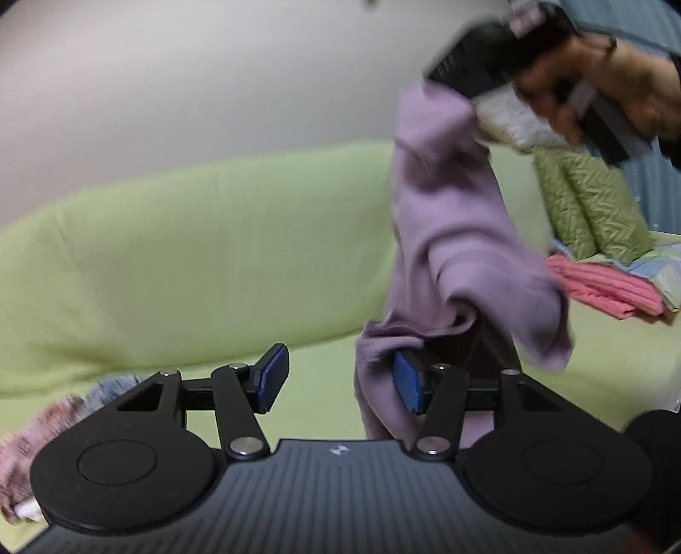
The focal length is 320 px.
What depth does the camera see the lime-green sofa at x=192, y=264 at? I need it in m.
Roughly 0.668 m.
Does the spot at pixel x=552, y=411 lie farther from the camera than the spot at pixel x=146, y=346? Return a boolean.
false
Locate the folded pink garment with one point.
x=609, y=290
